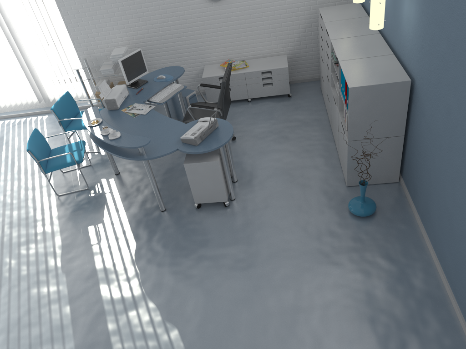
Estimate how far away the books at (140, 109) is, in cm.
469.0
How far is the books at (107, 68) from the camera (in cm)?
597.9
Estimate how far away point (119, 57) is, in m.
5.875
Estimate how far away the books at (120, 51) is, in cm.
582.8
